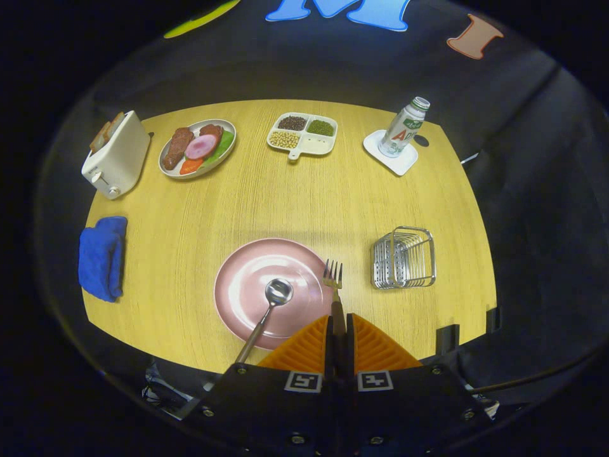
How far does the camera sit from the point at (337, 226)? Reply in plain English. -> Approximately 37.7 centimeters.
Does the point at (334, 178) lie farther from the camera than the point at (408, 268)? Answer yes or no. -> yes
Of the point at (198, 176) and the point at (398, 322), which lies nearer to the camera? Reply in plain English. -> I'd say the point at (398, 322).
Determine the distance from the point at (309, 150) to the point at (408, 268). Reply in plain English. -> 35.1 centimeters
Find the real distance, not the image one, between the point at (334, 178) and the point at (398, 322). Reply in plain English. -> Estimated: 35.0 centimeters.
Give the depth of the point at (264, 266) relative to the camera. Reply in plain English. -> Estimated at 32.7 centimeters.
Report the depth value at the point at (309, 150). Reply in plain English. -> Approximately 43.7 centimeters.
